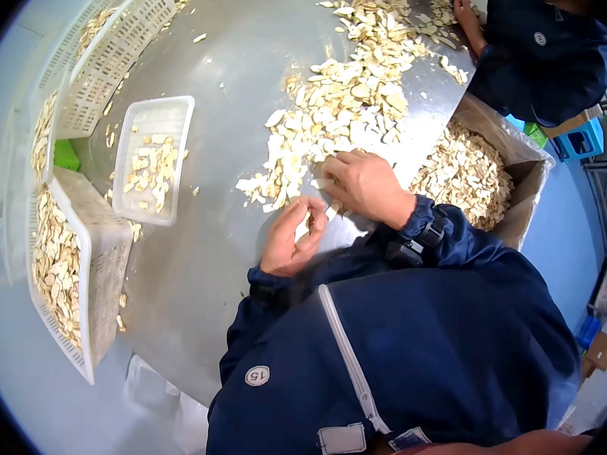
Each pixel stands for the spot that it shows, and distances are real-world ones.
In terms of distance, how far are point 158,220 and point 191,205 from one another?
0.090 metres

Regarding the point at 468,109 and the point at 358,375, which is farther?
the point at 468,109

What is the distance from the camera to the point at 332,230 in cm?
40.4

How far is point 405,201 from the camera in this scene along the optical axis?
0.297 m

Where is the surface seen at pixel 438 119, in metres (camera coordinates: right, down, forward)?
(0.262, -0.209, 0.365)

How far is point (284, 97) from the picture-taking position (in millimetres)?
387

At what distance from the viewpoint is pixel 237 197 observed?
0.412 m

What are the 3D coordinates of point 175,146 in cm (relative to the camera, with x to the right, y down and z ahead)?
(-26.0, -16.1, 40.0)

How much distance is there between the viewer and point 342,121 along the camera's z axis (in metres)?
0.375

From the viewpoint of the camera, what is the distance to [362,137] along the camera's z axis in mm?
380

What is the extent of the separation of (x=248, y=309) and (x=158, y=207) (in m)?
0.274

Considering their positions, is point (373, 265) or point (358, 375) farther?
point (373, 265)

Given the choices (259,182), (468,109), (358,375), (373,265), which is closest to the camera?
(358,375)

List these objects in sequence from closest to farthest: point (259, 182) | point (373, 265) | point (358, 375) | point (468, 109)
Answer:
point (358, 375) → point (373, 265) → point (259, 182) → point (468, 109)

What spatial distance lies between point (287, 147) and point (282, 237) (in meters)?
0.158

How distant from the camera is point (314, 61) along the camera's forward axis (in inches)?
14.57

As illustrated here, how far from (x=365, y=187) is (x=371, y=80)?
0.216m

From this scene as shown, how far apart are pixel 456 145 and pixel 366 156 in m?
0.459

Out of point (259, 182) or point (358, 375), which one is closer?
point (358, 375)

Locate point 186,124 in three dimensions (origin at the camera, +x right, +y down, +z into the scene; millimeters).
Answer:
(-225, -194, 373)

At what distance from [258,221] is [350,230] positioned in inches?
6.44

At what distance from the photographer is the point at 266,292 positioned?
1.214 feet

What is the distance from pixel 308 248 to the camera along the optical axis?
354mm
